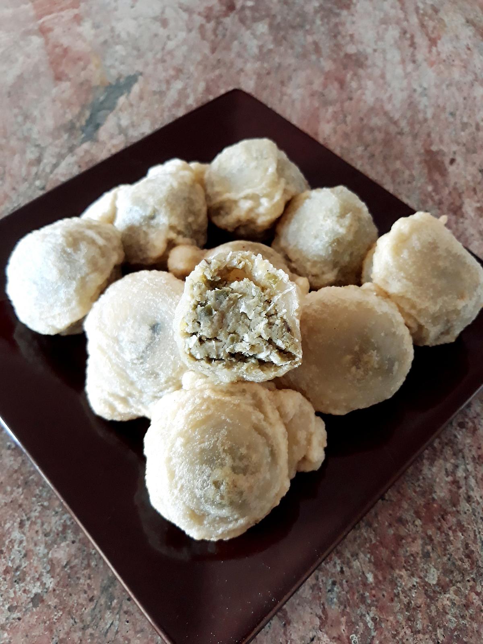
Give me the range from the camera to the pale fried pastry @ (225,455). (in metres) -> approx. 0.280 m
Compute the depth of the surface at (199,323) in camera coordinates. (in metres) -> approx. 0.262 m
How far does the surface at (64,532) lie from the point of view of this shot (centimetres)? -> approx. 32.7 cm
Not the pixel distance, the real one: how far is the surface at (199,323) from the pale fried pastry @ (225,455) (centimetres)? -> approx. 5.0 cm
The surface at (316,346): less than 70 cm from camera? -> yep
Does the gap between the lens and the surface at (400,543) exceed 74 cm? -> nope
